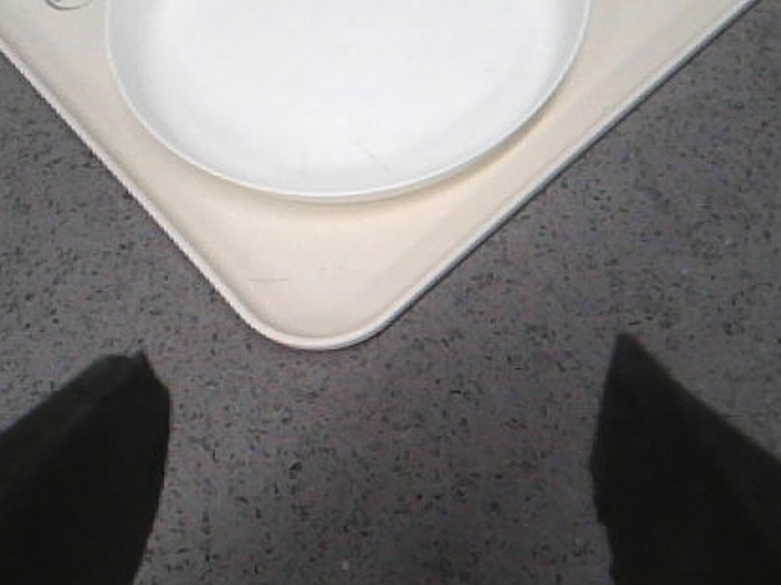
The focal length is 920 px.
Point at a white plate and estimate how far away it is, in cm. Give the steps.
Pixel: (351, 4)
Edges: (108, 10), (587, 10)
Size in the image = 587 - 108 = 479 px
Actual size ≈ 18.2 cm
Distance = focal length · actual size / size in the image = 920 · 18.2 / 479 = 35.0 cm
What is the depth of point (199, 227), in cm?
32.8
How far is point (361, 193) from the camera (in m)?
0.318
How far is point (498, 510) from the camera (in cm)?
27.4
